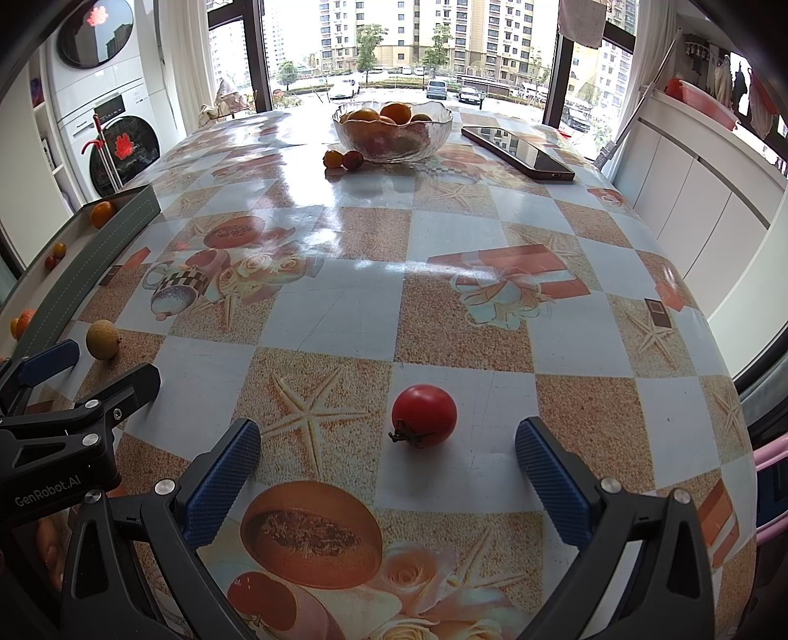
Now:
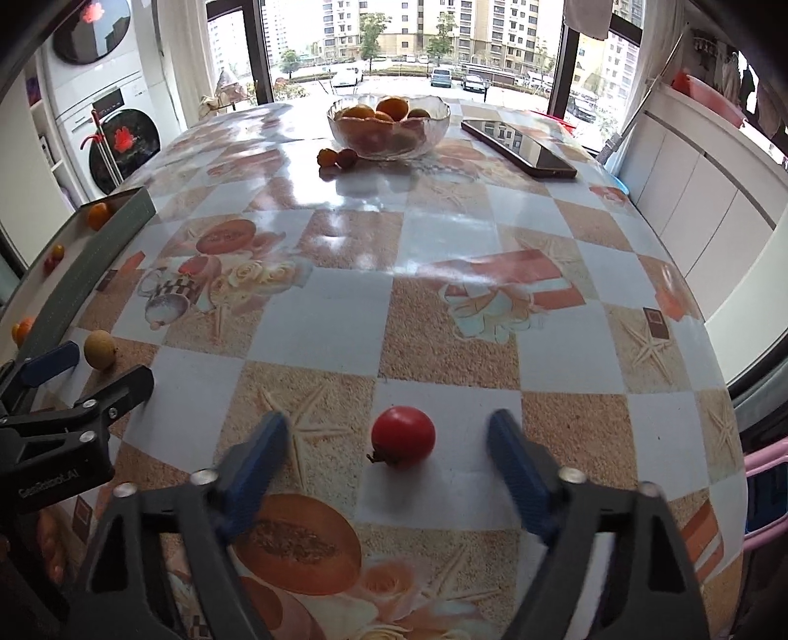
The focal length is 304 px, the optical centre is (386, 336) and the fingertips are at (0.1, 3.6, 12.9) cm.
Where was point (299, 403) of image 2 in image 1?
[313, 388]
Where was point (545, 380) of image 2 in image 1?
[557, 364]
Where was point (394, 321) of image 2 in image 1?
[407, 308]
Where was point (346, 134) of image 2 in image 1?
[352, 136]
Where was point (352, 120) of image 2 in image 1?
[359, 123]
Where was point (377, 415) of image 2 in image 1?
[396, 395]
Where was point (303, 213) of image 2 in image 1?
[312, 210]
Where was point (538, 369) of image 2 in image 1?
[549, 353]
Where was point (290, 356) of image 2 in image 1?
[304, 343]
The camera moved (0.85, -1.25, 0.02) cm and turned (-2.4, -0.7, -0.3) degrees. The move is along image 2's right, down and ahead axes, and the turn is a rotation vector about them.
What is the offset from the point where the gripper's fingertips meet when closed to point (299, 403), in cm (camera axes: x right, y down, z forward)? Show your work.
In image 1: (313, 388)
Lens distortion: small
Without the rotation = (313, 388) rotated by (2.4, 0.7, 0.3) degrees = (317, 374)
Parallax in y = 374 - 403 = -29 px
Pixels from centre = 374 - 336 = 38 px
Depth = (focal length * move down - pixels from centre * move ahead) / parallax = (304 * (-1.25) - 38 * 0.02) / (-29) = (-380 - 0.76) / (-29) = -380.76 / (-29) = 13.1 cm
Right of the camera ≈ -3.9 cm
Down from the camera ≈ 3.0 cm
From the fingertips = (right, down, depth) - fingertips = (-3.9, 3.0, 13.1) - (0.1, 3.6, 12.9) = (-4.0, -0.6, 0.2) cm
Between the fingers? maybe
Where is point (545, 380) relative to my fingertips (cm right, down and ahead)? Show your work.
In image 1: (557, 364)
Lens distortion: large, but it mostly cancels out here
Without the rotation = (557, 364) rotated by (2.4, 0.7, 0.3) degrees = (561, 352)
Parallax in y = 352 - 380 = -28 px
Pixels from centre = 352 - 336 = 16 px
Depth = (focal length * move down - pixels from centre * move ahead) / parallax = (304 * (-1.25) - 16 * 0.02) / (-28) = (-380 - 0.32) / (-28) = -380.32 / (-28) = 13.6 cm
Right of the camera ≈ 8.0 cm
Down from the camera ≈ 2.2 cm
From the fingertips = (right, down, depth) - fingertips = (8.0, 2.2, 13.6) - (0.1, 3.6, 12.9) = (7.9, -1.4, 0.7) cm
Between the fingers? no
